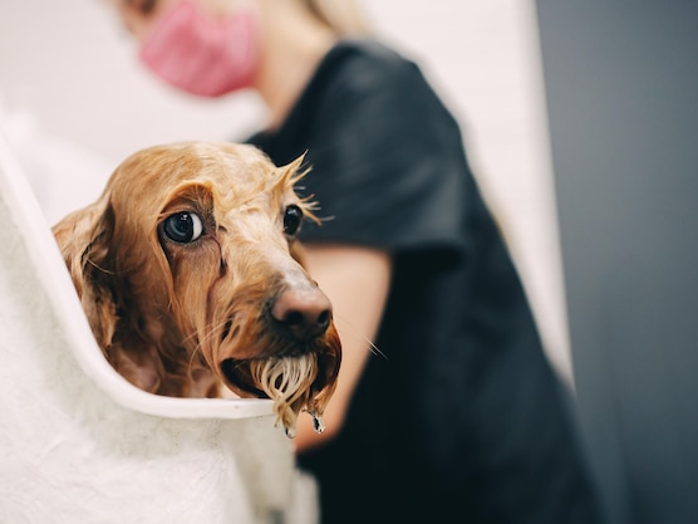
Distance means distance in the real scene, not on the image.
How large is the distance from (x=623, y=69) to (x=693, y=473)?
43cm

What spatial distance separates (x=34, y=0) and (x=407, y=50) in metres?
0.80

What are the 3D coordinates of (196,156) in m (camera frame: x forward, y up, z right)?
(0.20, 0.04, -0.06)

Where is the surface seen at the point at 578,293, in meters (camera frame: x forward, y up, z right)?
(0.76, -0.05, 0.35)

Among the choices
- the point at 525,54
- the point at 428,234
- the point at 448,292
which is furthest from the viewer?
the point at 525,54

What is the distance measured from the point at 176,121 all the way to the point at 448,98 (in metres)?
0.59

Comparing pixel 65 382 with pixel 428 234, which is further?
pixel 428 234

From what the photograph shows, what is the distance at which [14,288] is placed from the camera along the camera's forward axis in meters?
0.20

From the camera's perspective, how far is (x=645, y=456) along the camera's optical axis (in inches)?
24.2

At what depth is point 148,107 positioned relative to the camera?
1075 mm

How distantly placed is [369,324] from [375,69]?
0.25 m

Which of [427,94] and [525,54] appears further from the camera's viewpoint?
[525,54]

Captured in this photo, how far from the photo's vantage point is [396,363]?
545mm

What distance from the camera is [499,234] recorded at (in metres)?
0.66

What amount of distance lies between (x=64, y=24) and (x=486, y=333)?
1096mm

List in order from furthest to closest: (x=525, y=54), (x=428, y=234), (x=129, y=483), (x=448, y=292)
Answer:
(x=525, y=54) > (x=448, y=292) > (x=428, y=234) > (x=129, y=483)

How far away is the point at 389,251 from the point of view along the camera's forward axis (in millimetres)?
470

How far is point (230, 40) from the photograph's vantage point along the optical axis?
382 mm

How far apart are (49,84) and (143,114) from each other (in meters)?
0.21

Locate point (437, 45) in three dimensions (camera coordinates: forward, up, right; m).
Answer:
(1.09, 0.47, 0.19)

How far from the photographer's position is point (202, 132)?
1083 mm

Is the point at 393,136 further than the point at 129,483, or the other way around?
the point at 393,136

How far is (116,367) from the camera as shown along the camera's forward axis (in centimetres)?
22
